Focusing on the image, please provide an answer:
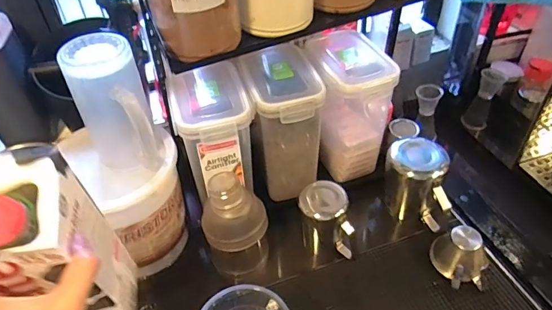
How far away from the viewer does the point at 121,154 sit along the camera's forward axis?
0.531 m

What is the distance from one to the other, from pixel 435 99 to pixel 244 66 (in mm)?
346

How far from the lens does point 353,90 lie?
580 mm

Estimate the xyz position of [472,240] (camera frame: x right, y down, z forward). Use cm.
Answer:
(26.5, 11.5, 57.3)

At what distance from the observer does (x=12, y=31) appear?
1.932 feet

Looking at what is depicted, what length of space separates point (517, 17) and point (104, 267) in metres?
1.015

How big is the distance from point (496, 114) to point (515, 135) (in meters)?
0.055

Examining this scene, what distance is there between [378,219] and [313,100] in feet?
0.870

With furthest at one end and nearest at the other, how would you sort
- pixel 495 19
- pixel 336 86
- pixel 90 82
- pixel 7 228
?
pixel 495 19, pixel 336 86, pixel 90 82, pixel 7 228

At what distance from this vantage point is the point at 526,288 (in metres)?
0.579

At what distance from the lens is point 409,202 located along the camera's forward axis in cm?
65.8

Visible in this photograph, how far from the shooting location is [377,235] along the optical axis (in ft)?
2.305

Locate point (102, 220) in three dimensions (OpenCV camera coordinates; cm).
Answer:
(-15.5, 5.9, 37.9)

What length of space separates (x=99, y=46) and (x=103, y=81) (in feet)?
0.158

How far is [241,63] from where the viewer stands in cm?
62.4

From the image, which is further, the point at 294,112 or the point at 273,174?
the point at 273,174

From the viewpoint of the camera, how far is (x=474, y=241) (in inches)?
22.53

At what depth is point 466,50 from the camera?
2.599 ft

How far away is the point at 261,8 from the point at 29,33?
0.368 m

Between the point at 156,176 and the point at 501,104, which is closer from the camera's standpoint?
the point at 156,176

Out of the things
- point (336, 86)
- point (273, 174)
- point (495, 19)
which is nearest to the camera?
point (336, 86)

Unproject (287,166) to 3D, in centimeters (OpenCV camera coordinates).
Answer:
(1.7, 1.7, 63.9)

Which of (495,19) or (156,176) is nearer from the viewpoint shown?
(156,176)
